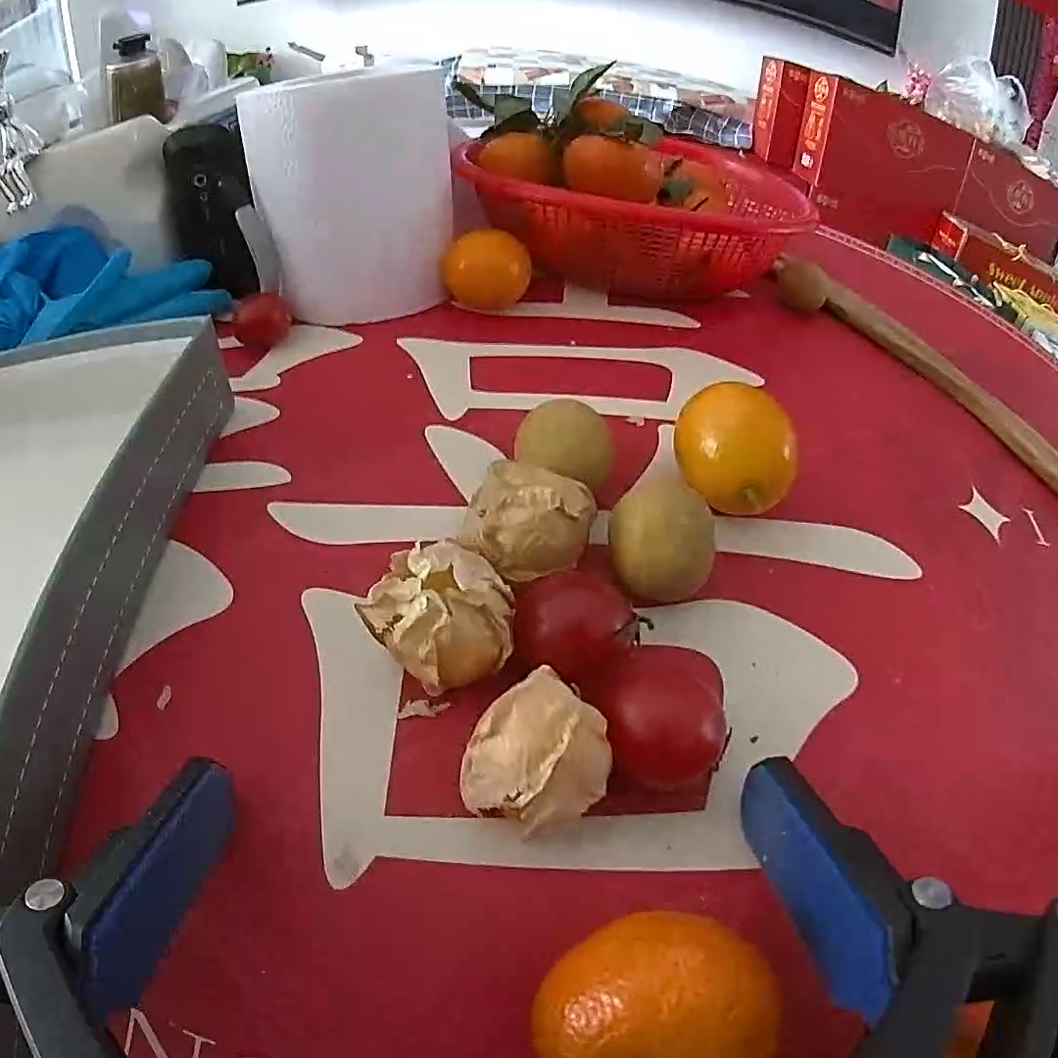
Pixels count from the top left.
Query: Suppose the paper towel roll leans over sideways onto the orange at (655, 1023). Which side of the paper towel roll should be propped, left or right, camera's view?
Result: right
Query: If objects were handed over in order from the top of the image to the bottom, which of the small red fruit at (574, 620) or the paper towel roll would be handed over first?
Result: the paper towel roll
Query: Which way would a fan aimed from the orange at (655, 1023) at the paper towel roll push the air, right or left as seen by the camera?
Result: left
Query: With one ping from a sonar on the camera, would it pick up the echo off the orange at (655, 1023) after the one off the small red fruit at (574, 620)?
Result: no
